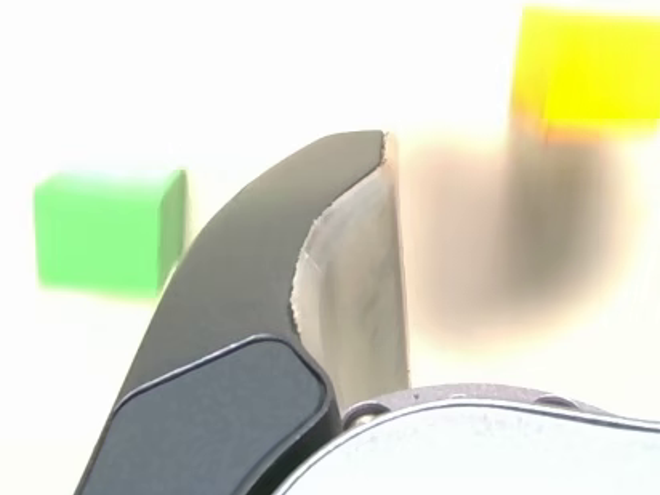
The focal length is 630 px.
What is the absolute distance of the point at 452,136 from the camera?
0.23m

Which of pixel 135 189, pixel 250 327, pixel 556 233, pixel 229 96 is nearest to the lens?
pixel 250 327

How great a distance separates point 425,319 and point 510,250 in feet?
0.15

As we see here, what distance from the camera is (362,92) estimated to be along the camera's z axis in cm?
22.7

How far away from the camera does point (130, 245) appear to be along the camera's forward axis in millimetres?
212

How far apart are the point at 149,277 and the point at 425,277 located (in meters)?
0.11

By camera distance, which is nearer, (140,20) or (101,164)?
(140,20)

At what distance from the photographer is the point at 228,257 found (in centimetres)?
8.7

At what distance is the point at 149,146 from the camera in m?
0.24

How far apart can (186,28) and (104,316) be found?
0.12 m

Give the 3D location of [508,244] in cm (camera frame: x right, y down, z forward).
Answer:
(7.4, -0.1, 25.3)

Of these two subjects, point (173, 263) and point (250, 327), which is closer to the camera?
point (250, 327)

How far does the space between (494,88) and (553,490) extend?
19.5 cm

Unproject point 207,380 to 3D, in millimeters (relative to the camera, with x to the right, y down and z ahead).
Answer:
(-13, 14, 72)

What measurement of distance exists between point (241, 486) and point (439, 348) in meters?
0.22

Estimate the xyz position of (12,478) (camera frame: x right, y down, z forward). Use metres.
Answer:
(-0.142, 0.103, 0.304)

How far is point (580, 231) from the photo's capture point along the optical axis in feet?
0.82

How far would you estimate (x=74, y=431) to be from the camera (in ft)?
0.96

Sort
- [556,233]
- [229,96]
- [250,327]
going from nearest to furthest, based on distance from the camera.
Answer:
[250,327] < [229,96] < [556,233]

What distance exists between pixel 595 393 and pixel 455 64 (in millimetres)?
167

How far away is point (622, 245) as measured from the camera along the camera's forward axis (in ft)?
0.83

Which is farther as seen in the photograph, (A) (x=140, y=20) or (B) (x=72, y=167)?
(B) (x=72, y=167)

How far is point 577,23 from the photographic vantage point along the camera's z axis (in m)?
0.19
